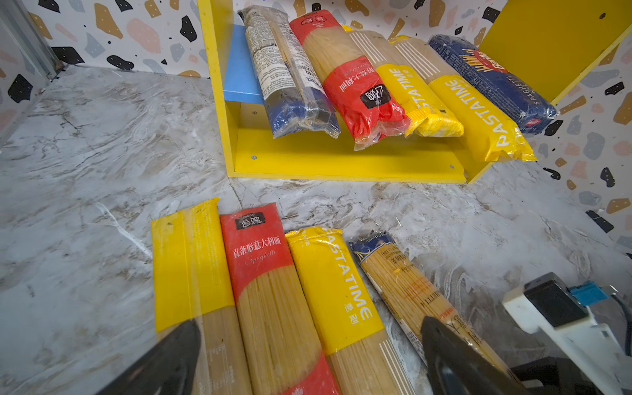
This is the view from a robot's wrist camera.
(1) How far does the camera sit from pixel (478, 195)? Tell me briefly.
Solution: The photo places pixel (478, 195) at a depth of 47.0 centimeters.
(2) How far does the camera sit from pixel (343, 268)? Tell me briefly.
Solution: The photo places pixel (343, 268) at a depth of 29.6 centimeters.
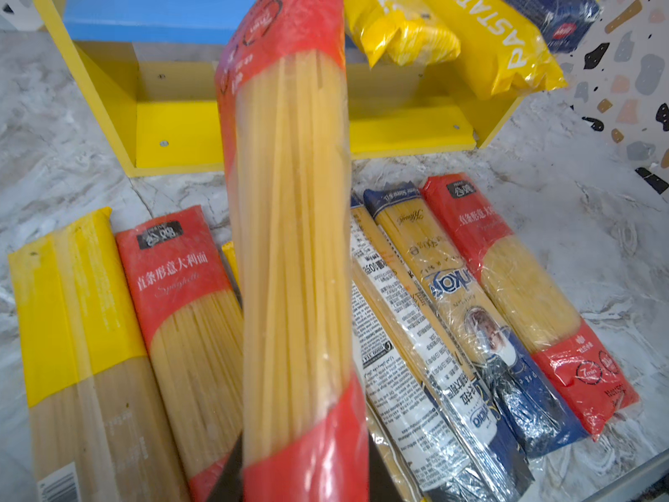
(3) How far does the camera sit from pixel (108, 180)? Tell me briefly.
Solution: The photo places pixel (108, 180) at a depth of 30.2 centimeters.
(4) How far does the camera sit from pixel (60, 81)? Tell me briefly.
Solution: The photo places pixel (60, 81) at a depth of 36.0 centimeters.
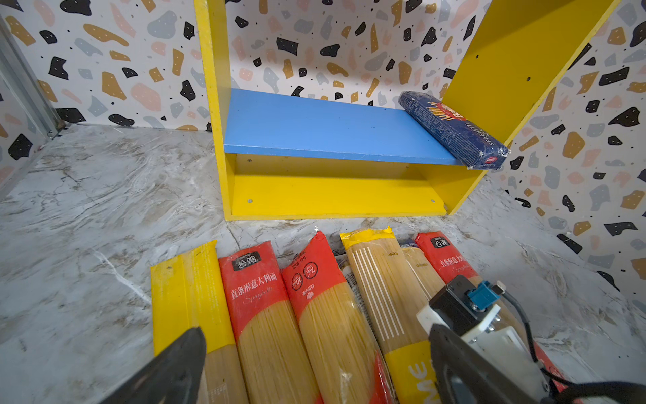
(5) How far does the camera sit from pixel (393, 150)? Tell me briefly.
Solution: The photo places pixel (393, 150) at a depth of 39.5 centimeters.
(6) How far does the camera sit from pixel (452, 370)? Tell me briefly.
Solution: The photo places pixel (452, 370) at a depth of 7.8 centimeters.
